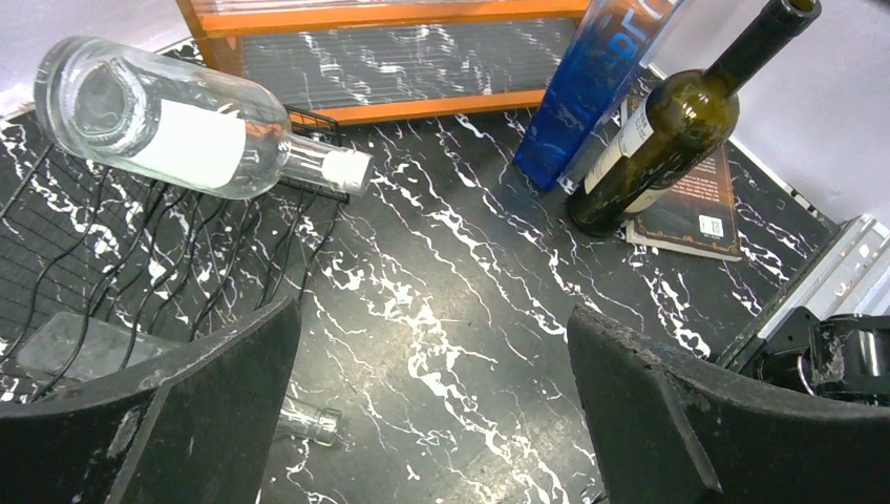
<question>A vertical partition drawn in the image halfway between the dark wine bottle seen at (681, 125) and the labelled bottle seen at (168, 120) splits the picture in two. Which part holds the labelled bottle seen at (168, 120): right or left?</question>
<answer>Left</answer>
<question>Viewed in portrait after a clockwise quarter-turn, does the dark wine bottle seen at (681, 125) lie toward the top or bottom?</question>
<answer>Bottom</answer>
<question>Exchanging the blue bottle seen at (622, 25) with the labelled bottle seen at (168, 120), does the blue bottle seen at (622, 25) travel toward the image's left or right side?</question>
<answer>Left</answer>
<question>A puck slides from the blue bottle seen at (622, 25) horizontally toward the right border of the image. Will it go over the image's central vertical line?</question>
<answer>No</answer>
